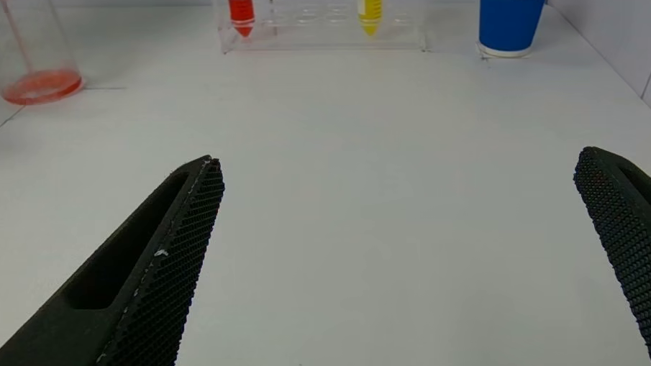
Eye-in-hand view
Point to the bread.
no bread in view
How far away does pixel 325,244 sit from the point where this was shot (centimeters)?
30.0 cm
